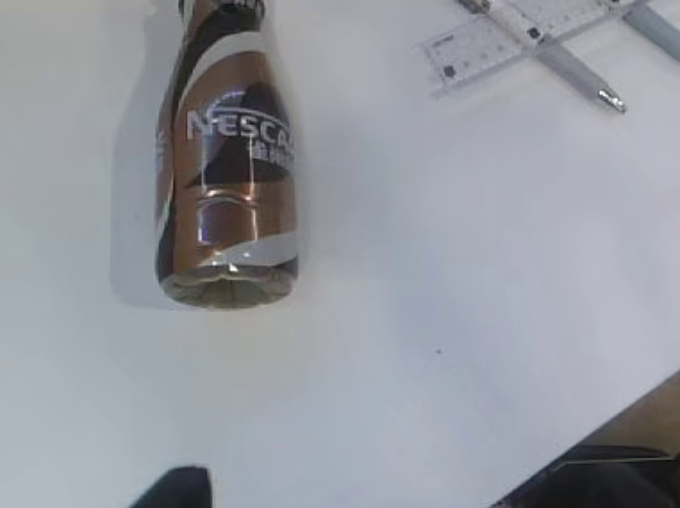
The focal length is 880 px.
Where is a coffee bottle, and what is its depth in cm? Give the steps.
Position in the image: (225, 148)
Endpoints: (159, 120), (288, 120)
Apparent span = 288 - 159 = 129 px
True span: about 5.2 cm
Distance = focal length * true span / apparent span = 880 * 5.2 / 129 = 35.5 cm
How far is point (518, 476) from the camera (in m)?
0.394
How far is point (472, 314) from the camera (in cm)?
40.8
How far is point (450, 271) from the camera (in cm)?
41.1
